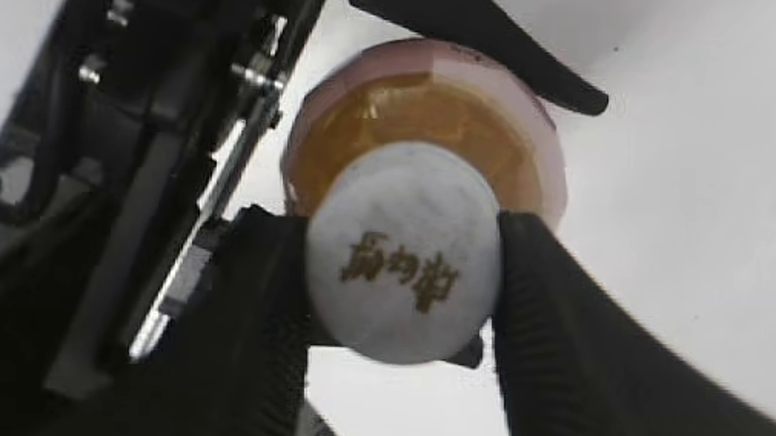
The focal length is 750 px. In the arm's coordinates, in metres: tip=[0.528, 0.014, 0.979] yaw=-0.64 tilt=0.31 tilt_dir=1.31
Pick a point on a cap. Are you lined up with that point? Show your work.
Cap: at (403, 251)
Where the gripper would land: (405, 273)
Offset right in the picture: about 0.000 m
Offset up in the picture: about 0.008 m
Picture right, in the arm's axes = (cos(yaw), sin(yaw)) = (cos(-0.64), sin(-0.64)) = (0.802, -0.597)
Picture up, in the arm's axes = (-sin(yaw), cos(yaw)) = (0.597, 0.802)
Move = offset right * picture right + offset up * picture up = 0.000 * (0.802, -0.597) + 0.008 * (0.597, 0.802) = (0.005, 0.006) m
New position = tip + move = (0.528, 0.014) + (0.005, 0.006) = (0.533, 0.020) m
Distance to move = sqrt(0.005^2 + 0.006^2) = 0.008 m
Lined up (within 0.02 m)? 0.008 < 0.02, so yes
